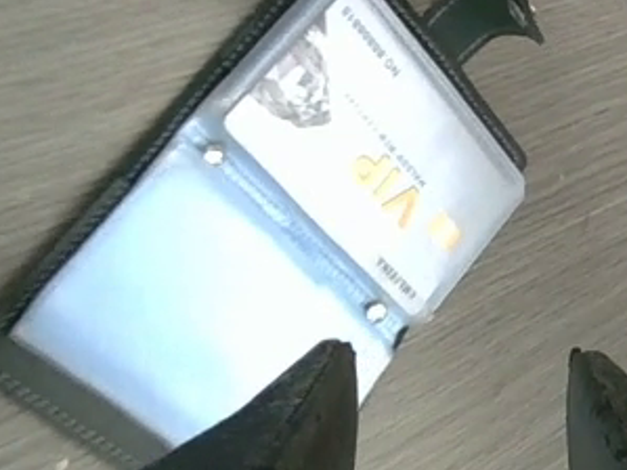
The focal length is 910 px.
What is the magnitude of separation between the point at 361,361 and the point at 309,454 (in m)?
0.173

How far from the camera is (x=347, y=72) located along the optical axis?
0.846 ft

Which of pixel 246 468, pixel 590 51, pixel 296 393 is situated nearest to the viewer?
pixel 246 468

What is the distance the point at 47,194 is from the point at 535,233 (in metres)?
0.169

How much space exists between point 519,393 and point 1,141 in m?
0.193

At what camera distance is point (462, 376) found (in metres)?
0.311

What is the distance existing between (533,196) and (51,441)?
17.8 centimetres

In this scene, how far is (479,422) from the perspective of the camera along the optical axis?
12.46 inches

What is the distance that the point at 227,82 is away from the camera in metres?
0.251

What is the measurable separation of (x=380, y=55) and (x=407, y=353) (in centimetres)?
9.8

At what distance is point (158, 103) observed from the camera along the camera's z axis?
0.251 metres

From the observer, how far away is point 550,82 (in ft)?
1.056

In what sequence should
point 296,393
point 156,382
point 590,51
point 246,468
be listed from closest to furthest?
point 246,468
point 296,393
point 156,382
point 590,51

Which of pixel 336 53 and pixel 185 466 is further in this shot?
pixel 336 53

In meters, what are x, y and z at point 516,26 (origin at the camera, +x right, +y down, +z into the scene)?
(0.067, -0.068, 0.290)

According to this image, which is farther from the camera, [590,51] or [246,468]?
[590,51]

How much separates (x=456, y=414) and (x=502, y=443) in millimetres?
27

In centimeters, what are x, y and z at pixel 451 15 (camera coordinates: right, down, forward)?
(4.6, -7.1, 29.2)

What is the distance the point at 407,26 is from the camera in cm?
28.3

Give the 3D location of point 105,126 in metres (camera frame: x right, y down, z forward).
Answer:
(-0.051, -0.028, 0.245)

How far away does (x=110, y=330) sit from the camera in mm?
238

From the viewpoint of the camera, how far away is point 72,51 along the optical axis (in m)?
0.239
